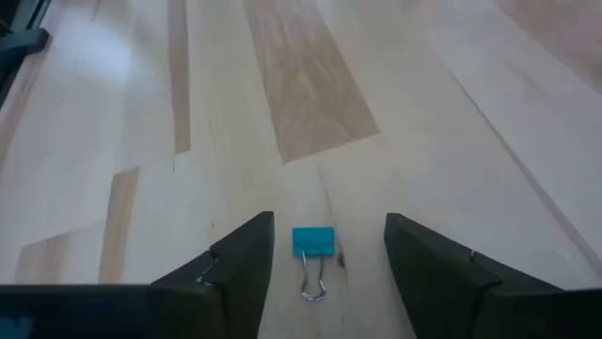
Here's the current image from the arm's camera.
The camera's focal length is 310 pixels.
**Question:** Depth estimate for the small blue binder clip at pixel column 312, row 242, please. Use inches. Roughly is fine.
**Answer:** ~4 inches

